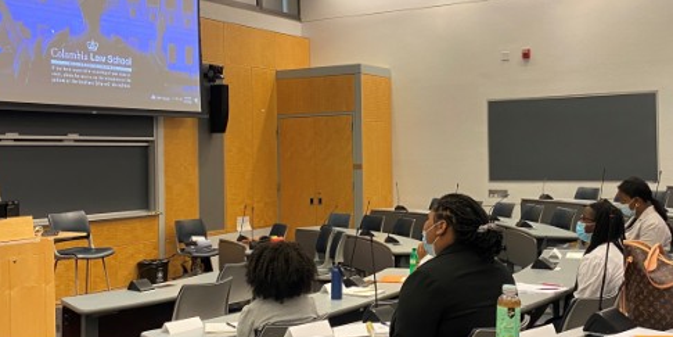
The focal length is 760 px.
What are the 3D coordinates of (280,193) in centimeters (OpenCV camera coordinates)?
(-78, 35, 1085)

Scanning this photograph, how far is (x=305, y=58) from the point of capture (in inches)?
453

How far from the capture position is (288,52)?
1116 centimetres

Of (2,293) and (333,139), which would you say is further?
(333,139)

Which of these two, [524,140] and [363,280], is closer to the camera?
[363,280]

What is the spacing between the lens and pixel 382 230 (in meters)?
8.10

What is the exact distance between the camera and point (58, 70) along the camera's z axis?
764cm

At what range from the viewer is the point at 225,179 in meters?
9.99

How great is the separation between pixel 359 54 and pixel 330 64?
482 mm

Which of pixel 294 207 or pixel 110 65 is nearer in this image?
pixel 110 65

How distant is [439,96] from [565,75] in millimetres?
1791

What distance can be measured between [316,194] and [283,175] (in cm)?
64

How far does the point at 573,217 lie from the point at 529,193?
2458 mm

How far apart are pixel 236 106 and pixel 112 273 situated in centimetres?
285

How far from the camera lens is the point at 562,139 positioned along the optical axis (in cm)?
973

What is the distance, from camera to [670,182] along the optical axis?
9.12m

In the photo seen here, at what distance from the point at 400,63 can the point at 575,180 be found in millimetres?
3029

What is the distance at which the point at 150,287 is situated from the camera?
4.56 metres

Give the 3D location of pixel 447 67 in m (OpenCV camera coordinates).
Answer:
(1.56, -1.41, 10.60)

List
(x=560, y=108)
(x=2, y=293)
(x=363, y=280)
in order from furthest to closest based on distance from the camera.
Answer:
(x=560, y=108), (x=2, y=293), (x=363, y=280)

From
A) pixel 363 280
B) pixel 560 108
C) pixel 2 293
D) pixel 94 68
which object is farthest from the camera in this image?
pixel 560 108

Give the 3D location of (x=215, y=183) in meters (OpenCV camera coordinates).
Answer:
(-1.53, 0.20, 9.84)

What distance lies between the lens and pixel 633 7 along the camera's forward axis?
30.5 ft
